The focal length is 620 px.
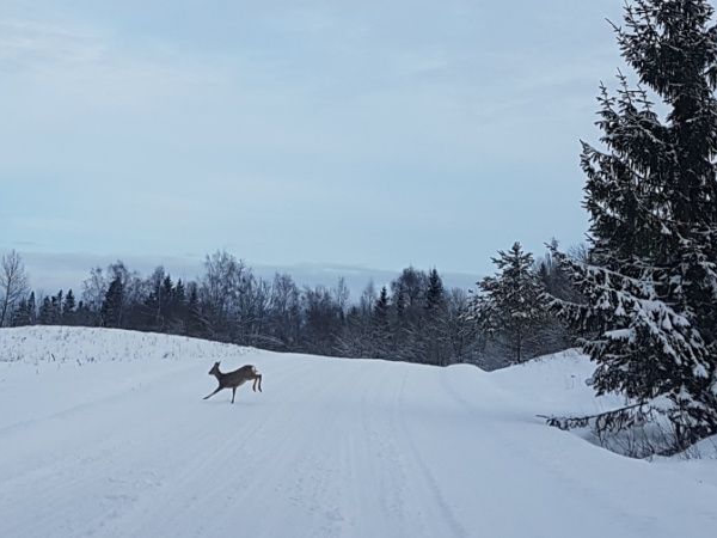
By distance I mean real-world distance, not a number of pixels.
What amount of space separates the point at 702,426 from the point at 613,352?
1.84 meters

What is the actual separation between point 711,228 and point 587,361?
42.6 feet

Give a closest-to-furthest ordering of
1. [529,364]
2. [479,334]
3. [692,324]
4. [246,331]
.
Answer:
[692,324] → [529,364] → [479,334] → [246,331]

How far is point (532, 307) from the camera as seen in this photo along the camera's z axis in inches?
1682

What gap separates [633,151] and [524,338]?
122ft

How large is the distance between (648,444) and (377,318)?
68.4 meters

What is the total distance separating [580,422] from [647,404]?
121 cm

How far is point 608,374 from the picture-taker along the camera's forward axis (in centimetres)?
1152

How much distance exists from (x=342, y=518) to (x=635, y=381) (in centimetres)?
784

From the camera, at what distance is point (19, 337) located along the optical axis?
28.8m

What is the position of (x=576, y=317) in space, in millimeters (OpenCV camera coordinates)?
(3973, 884, 11340)

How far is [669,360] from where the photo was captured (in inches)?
416

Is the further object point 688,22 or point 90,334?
point 90,334

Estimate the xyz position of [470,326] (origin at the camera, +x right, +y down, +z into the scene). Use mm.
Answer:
(11315, 5887, 62930)

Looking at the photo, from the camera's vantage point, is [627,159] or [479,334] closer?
[627,159]

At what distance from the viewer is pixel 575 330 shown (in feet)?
38.3

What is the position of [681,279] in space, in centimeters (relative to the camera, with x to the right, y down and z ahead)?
(574, 18, 1108)

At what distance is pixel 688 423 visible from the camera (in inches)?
417

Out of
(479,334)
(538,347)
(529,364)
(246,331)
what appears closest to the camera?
(529,364)

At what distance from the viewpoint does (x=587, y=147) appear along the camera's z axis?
1146 cm

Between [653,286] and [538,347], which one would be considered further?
[538,347]

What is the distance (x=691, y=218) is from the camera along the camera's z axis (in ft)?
37.1

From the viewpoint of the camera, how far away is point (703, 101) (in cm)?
1151
